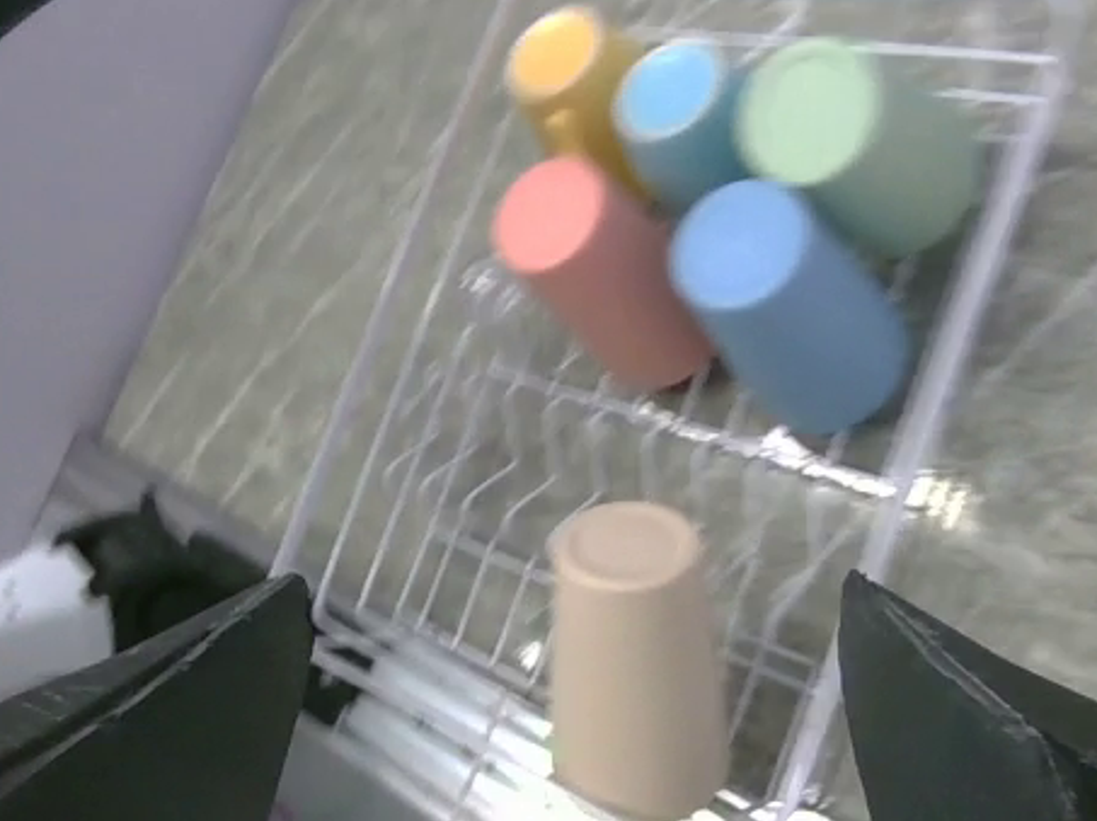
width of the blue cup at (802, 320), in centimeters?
7.0 centimeters
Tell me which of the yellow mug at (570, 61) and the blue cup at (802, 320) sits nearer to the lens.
The blue cup
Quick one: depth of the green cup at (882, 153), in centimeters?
38.7 centimeters
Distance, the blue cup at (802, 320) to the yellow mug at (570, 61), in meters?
0.209 meters
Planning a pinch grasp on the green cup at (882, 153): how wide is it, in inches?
2.4 inches
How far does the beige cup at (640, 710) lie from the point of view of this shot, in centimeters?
38.9 centimeters
